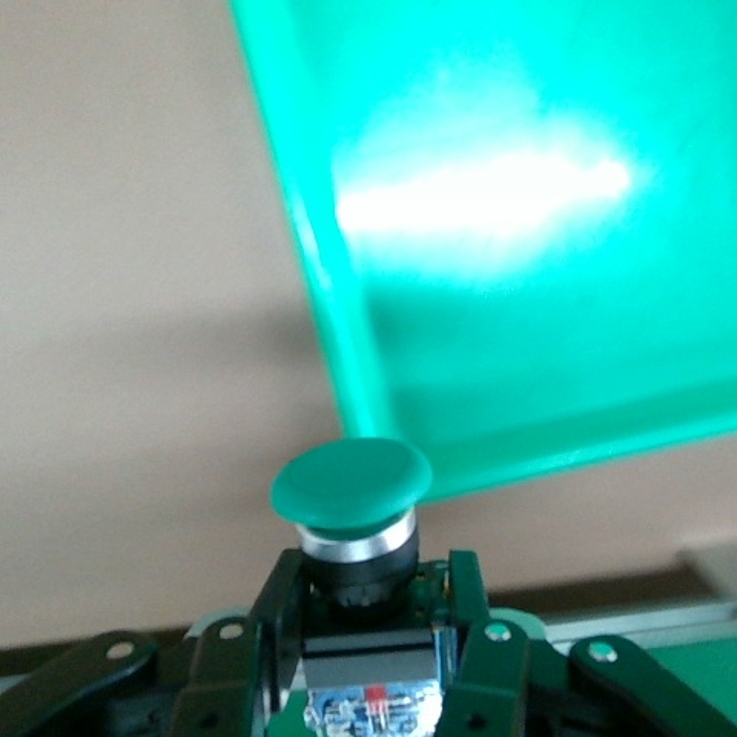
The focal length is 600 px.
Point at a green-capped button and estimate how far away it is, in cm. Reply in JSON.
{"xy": [347, 484], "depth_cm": 14.3}
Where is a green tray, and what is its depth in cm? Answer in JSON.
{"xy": [576, 215], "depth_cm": 28.7}
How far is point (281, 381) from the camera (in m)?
0.302
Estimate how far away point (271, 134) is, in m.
0.260
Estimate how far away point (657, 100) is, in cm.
27.8
